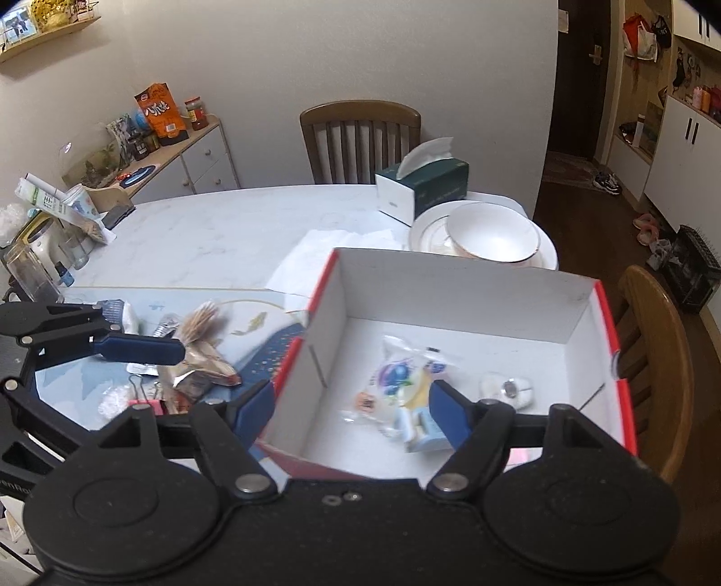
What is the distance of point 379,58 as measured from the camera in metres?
0.912

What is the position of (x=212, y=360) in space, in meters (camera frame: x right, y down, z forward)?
(-0.167, 0.061, 0.362)

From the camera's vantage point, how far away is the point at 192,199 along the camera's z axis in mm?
710

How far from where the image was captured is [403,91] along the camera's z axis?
996 millimetres

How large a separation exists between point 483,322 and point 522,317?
4.6cm

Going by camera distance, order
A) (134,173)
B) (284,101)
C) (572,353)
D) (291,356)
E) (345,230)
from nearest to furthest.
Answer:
(291,356) < (572,353) < (345,230) < (134,173) < (284,101)

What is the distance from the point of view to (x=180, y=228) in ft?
2.053

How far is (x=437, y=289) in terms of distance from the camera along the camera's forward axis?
345mm

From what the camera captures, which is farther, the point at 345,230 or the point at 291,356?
the point at 345,230

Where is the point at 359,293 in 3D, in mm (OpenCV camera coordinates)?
(5, -17, 377)

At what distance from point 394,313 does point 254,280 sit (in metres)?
0.222

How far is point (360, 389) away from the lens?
34.6 cm

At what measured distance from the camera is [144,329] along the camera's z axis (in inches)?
17.37

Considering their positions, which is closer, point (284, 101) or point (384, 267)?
point (384, 267)

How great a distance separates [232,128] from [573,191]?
7.354 ft

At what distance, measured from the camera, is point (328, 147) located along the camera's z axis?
1198 mm

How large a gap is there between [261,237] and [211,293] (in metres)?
0.141

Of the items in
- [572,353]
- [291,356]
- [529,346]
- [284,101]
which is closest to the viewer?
[291,356]

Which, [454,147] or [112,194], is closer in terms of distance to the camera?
[112,194]

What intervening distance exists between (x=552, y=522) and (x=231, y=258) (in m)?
0.557

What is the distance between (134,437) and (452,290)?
31.9 centimetres

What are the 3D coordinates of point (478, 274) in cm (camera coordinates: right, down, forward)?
(12.2, -3.3, 31.8)

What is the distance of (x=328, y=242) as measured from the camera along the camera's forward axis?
1.696ft
